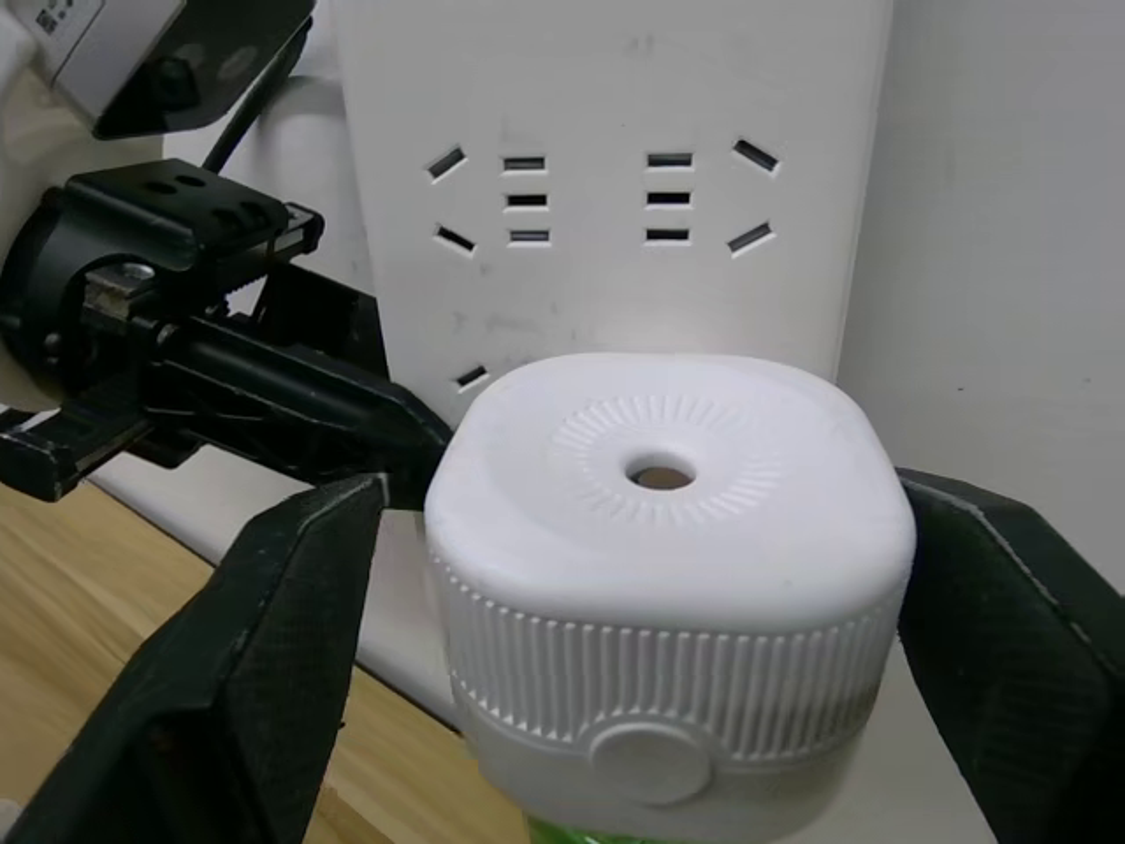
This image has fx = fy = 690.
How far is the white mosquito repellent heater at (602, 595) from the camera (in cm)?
7.7
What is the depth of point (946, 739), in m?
0.081
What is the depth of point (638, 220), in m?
0.105
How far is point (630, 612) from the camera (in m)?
0.070
